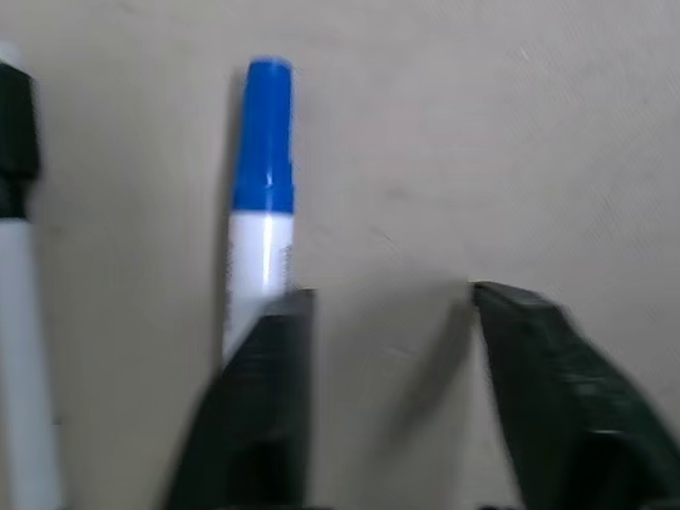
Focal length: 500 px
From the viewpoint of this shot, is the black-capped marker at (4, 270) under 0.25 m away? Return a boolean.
true
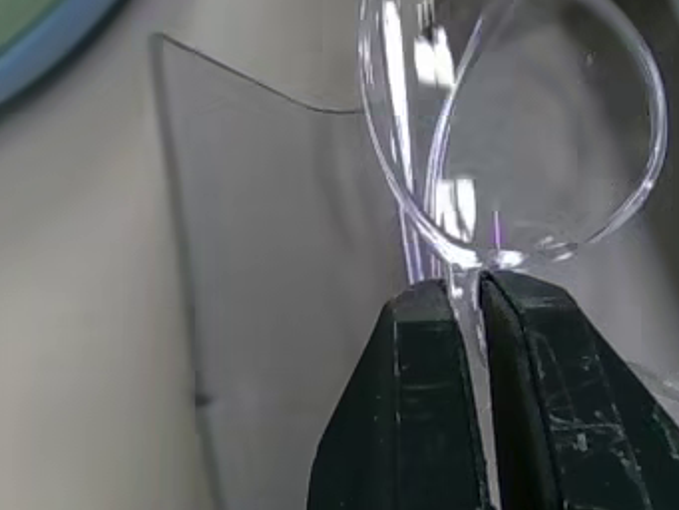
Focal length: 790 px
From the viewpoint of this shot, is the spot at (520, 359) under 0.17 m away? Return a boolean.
true
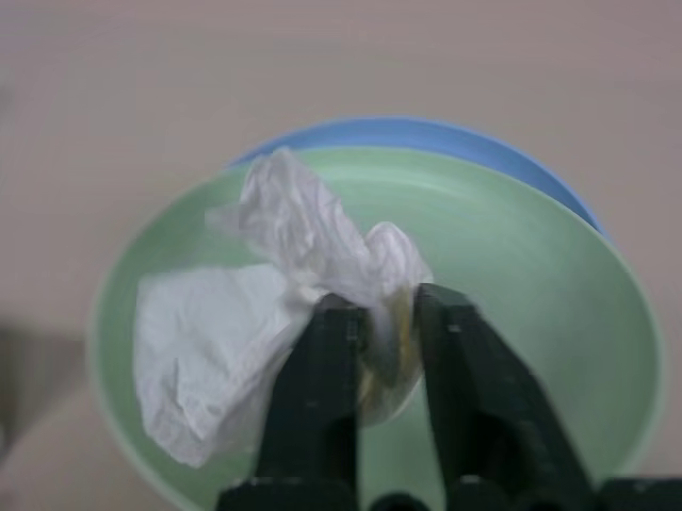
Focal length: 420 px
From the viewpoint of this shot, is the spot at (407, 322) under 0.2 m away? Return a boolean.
true
